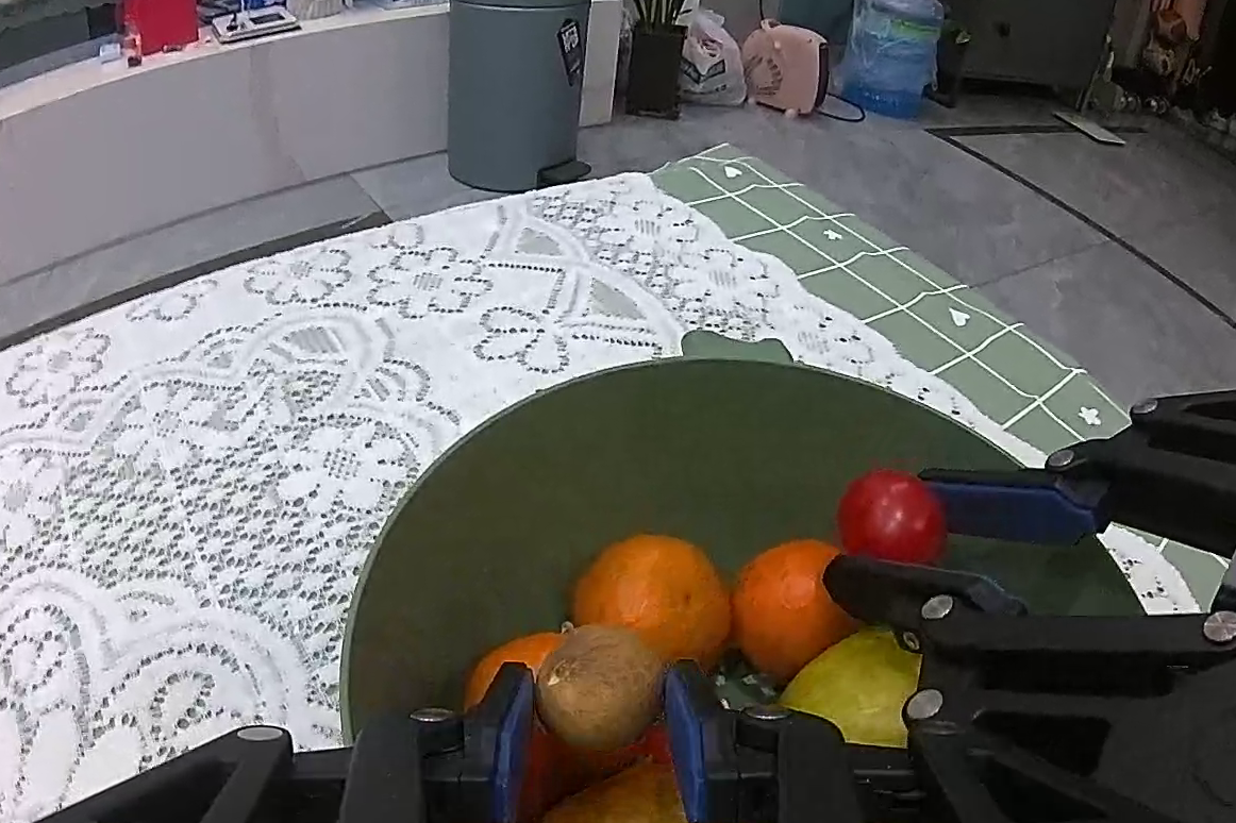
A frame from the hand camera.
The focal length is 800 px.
Prompt: To bring the yellow-green pear to the grey bin at [516, 76], should the robot move it toward the left or the right side of the image?
Response: Left.

Prompt: does moving the brown kiwi to the grey bin at [516, 76] mean bringing it closer to the camera or farther from the camera?
Response: Farther.

Prompt: The green checked cloth at [923, 294] needs to end up where the grey bin at [516, 76] is; how far left/right, up/down and forward/back should it go by the camera's axes?
Response: 34.1 centimeters left / 59.5 centimeters up / 78.7 centimeters forward.

Prompt: Is the brown kiwi too wide for a 3.6 centimeters grip? Return a boolean.
Response: False

Prompt: Relative to the brown kiwi, is the tomato at [891, 517] on the left or the right in the image?
Response: Right.

Prompt: For the tomato at [891, 517] to reach the grey bin at [516, 76], which depth direction relative to the camera is needed: farther or closer?
Response: Farther.

Prompt: Against the brown kiwi, is the tomato at [891, 517] down or up in the picture?
Response: Up.

